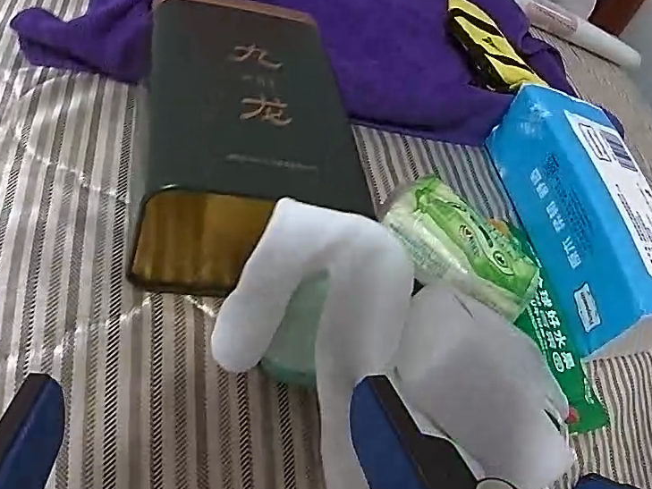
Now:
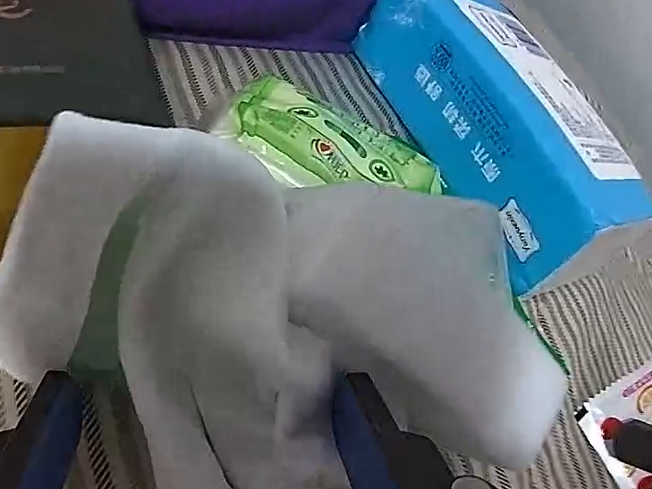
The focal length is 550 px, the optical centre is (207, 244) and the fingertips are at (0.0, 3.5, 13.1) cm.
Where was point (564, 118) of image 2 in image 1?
[636, 226]
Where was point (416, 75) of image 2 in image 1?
[531, 176]
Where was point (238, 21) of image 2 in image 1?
[401, 112]
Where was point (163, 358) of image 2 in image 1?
[338, 364]
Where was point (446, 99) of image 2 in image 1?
[550, 199]
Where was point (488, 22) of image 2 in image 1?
[592, 139]
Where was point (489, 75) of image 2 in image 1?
[584, 186]
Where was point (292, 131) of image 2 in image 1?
[449, 217]
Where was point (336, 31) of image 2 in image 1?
[475, 129]
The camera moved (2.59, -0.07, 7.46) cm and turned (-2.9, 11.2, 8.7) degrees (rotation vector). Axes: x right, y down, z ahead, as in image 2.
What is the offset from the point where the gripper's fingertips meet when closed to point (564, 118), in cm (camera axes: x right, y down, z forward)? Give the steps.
Match in image 1: (636, 226)
Lens distortion: too large to triangulate
Estimated depth ~ 19.0 cm
Right of the camera ~ 14.9 cm
Down from the camera ~ -5.3 cm
Offset = (right, down, depth) - fingertips = (14.9, -5.3, 19.0) - (0.0, 3.5, 13.1) = (14.9, -8.8, 5.9) cm
Between the fingers? no
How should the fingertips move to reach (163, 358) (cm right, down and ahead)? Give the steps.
Match in image 1: (338, 364)
Lens distortion: too large to triangulate
Estimated depth ~ 11.2 cm
Right of the camera = (x - centre x) * depth / focal length = (163 - 207) * 11.2 / 550 = -0.9 cm
Down from the camera = (y - centre y) * depth / focal length = (358 - 244) * 11.2 / 550 = 2.3 cm
Offset = (right, down, depth) - fingertips = (-0.9, 2.3, 11.2) - (0.0, 3.5, 13.1) = (-0.9, -1.2, -1.9) cm
Between the fingers? maybe
